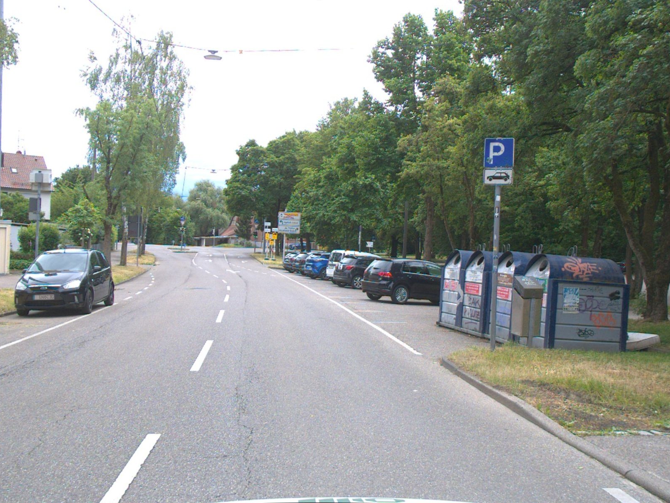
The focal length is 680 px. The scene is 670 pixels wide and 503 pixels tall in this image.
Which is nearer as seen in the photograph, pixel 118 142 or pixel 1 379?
pixel 1 379

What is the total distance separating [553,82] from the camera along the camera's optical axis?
14.6 meters

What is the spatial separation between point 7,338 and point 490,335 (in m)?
9.15

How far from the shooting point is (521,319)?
10329mm

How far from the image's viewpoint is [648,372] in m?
8.09

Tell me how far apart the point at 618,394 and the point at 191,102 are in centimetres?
3791

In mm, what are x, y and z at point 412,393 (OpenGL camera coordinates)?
(864, -1508, -7558)

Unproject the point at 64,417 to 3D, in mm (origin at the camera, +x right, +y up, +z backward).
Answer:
(-2557, -1493, -6335)

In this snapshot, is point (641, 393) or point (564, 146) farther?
point (564, 146)

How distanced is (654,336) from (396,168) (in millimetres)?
22001

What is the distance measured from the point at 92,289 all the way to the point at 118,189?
66.7 feet

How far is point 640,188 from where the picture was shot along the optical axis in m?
19.8

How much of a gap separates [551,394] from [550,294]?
4.64 m

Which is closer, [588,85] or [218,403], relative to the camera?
[218,403]

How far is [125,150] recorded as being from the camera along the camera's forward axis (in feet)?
130

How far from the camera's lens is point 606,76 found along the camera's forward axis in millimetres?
10857

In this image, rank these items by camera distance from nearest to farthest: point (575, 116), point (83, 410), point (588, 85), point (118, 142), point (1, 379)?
point (83, 410) → point (1, 379) → point (588, 85) → point (575, 116) → point (118, 142)

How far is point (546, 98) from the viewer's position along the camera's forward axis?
50.5ft

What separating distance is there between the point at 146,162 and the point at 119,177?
1742 mm

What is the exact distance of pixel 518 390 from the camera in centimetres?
730

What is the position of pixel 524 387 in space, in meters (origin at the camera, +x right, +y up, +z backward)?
(2.03, -1.39, -7.31)

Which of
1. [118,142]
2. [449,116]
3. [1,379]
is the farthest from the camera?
[118,142]

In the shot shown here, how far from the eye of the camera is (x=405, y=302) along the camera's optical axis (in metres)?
22.2
